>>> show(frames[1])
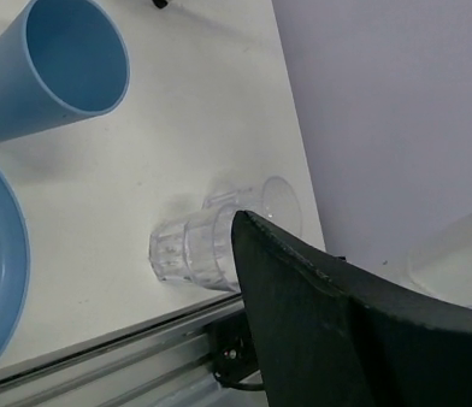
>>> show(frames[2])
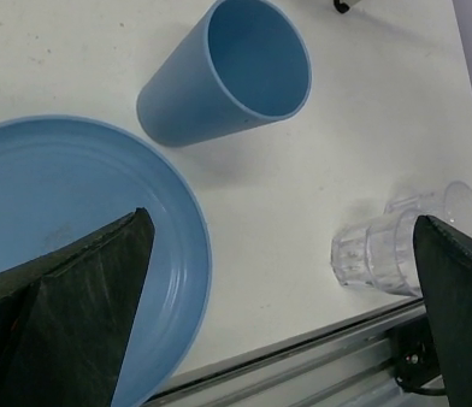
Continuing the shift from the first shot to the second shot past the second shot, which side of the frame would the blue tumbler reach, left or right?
right
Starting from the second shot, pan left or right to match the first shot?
right
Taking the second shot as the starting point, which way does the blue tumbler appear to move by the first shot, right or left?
left
